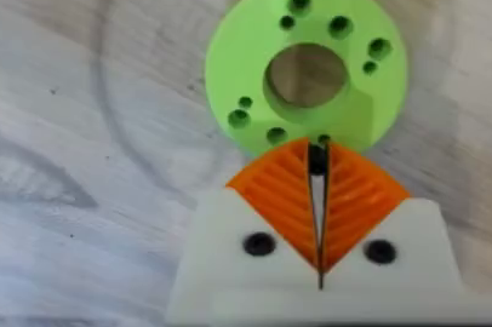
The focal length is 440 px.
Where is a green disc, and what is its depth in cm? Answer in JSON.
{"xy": [307, 9], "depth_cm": 17.9}
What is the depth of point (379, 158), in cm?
23.2
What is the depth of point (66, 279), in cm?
26.8
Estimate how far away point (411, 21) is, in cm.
19.9
